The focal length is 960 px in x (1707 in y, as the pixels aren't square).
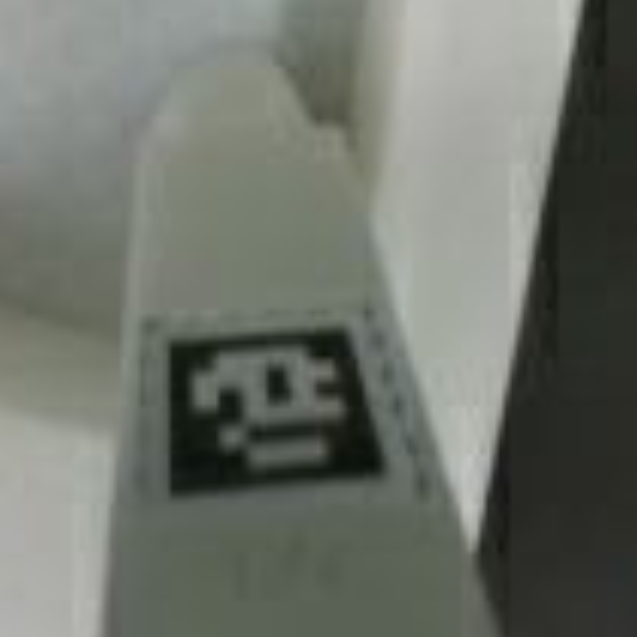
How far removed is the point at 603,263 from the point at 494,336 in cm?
4.2

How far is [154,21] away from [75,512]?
1.97 inches

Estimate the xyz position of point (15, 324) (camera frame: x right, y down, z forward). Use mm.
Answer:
(-55, 1, 169)

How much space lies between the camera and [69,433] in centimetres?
15.5

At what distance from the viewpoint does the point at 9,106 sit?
0.165 meters

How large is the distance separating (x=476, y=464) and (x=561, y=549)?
46mm

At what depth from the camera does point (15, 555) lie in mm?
155

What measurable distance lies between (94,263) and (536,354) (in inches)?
3.45

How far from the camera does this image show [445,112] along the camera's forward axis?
15.3cm

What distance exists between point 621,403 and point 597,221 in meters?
0.023

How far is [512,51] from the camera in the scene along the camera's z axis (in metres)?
0.153

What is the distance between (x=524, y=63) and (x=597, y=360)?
5.7 cm

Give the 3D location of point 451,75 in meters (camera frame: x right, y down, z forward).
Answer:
(0.021, -0.021, 0.152)

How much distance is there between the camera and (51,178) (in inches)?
6.65

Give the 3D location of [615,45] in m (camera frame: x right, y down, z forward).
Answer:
(0.055, -0.029, 0.185)

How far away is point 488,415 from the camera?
0.166 metres

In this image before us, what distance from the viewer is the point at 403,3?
0.490 ft

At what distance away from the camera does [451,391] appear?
0.164 metres
